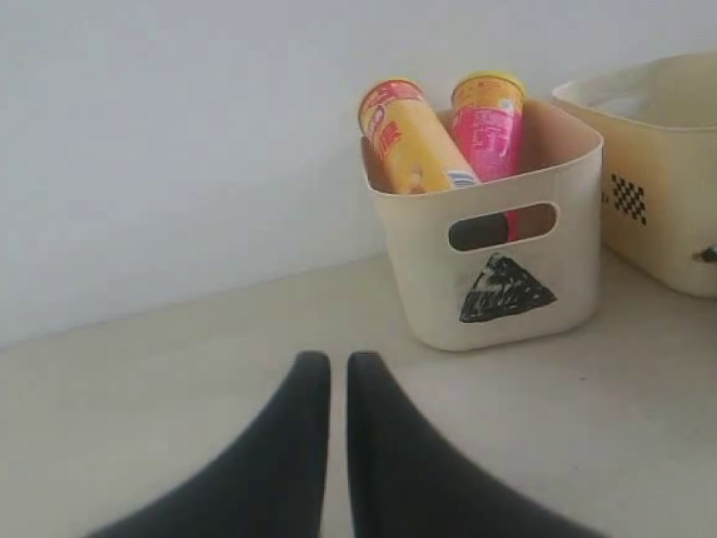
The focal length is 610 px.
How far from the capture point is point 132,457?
18.74 inches

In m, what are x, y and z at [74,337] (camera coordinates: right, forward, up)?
(-0.323, 0.700, -0.077)

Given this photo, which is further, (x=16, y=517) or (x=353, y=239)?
(x=353, y=239)

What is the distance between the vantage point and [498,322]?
0.480 meters

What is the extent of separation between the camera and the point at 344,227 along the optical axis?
0.680 m

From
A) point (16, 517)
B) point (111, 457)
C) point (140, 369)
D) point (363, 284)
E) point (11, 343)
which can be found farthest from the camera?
point (11, 343)

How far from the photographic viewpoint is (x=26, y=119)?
0.589 meters

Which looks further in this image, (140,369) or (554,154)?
(140,369)

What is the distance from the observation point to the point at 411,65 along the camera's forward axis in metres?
0.602

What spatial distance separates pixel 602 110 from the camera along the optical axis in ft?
2.062

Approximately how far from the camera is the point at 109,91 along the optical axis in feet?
1.916

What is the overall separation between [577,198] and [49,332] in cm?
58.6

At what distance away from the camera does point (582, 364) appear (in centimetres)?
45.5

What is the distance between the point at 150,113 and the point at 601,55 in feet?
1.473

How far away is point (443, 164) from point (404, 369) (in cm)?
16.6

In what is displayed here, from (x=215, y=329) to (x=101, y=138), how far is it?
0.222 meters

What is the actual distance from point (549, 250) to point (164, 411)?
33.8 centimetres

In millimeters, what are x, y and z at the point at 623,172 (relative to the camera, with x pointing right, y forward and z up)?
(214, 505, 79)

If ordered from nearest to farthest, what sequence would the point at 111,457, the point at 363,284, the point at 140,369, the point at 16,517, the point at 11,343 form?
the point at 16,517, the point at 111,457, the point at 140,369, the point at 363,284, the point at 11,343

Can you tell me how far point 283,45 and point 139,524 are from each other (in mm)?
573

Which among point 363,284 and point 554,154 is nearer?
point 554,154

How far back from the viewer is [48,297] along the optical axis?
2.240ft

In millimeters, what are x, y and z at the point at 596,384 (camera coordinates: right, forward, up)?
(163, 433, -79)
